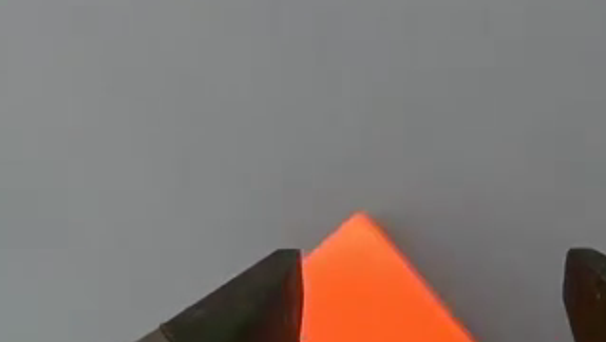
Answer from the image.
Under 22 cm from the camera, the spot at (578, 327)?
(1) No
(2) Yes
(2) Yes
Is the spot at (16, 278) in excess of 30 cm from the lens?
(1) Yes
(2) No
(2) No
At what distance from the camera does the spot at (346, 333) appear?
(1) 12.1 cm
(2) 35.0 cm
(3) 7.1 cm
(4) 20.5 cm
(1) 12.1 cm
